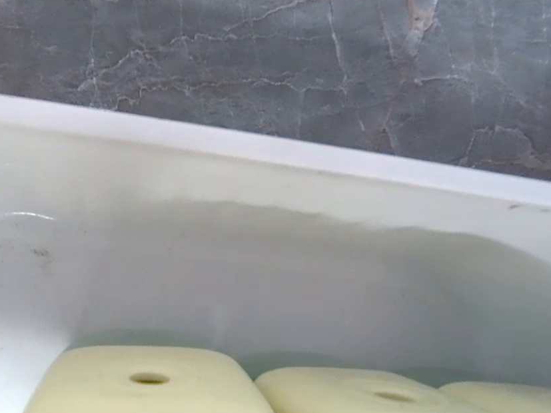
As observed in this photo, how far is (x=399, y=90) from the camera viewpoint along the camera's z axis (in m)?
0.213

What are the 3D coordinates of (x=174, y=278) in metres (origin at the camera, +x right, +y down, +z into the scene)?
(-0.037, 0.024, 0.160)

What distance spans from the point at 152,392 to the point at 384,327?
0.127 m

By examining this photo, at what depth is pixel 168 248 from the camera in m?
0.160

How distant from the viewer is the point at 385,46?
0.213 meters

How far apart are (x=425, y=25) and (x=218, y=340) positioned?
0.493 ft

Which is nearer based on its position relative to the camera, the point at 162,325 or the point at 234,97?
the point at 162,325

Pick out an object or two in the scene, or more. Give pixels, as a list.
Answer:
- white storage box (136, 126)

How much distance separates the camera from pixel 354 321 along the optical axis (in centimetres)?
18.7

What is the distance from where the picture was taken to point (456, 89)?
0.224 m

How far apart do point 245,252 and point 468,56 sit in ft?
0.418

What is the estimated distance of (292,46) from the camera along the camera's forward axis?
0.642 ft

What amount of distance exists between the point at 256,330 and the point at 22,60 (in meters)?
0.127

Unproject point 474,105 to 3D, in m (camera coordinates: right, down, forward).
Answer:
(0.078, -0.037, 0.227)

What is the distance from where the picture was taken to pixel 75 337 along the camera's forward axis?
0.142 m

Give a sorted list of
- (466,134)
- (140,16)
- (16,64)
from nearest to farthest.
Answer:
(16,64) → (140,16) → (466,134)

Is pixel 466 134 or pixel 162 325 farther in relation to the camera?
pixel 466 134

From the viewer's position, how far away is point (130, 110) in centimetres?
16.4
